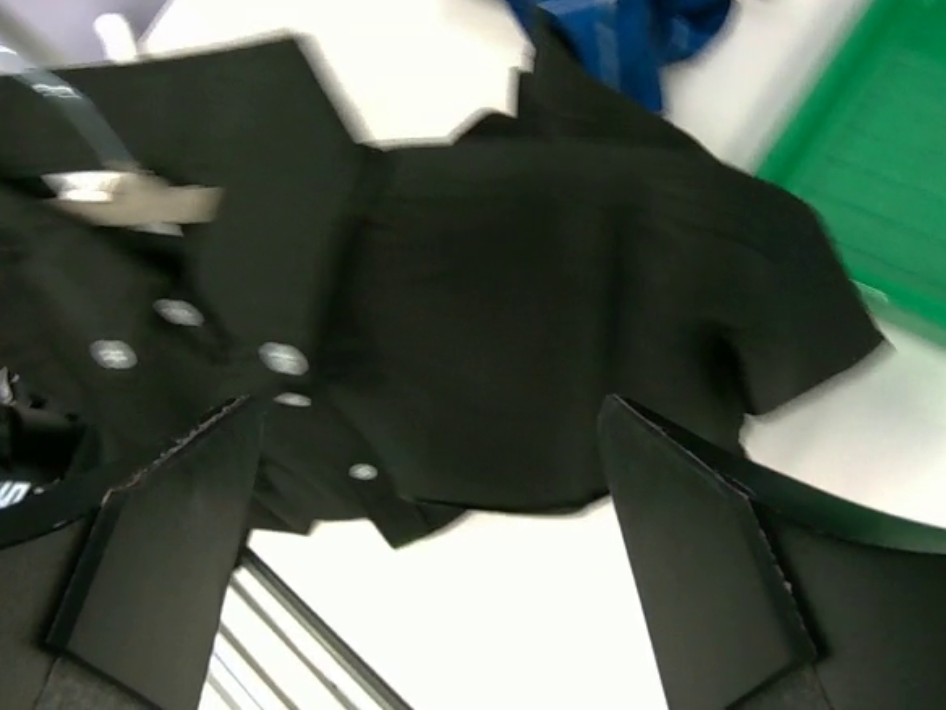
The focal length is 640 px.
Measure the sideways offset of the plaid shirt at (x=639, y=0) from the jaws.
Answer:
103 mm to the right
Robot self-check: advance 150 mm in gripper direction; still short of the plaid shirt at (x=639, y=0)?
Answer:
yes
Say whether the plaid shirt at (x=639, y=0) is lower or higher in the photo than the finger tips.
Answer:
higher
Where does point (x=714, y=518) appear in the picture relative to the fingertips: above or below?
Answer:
below
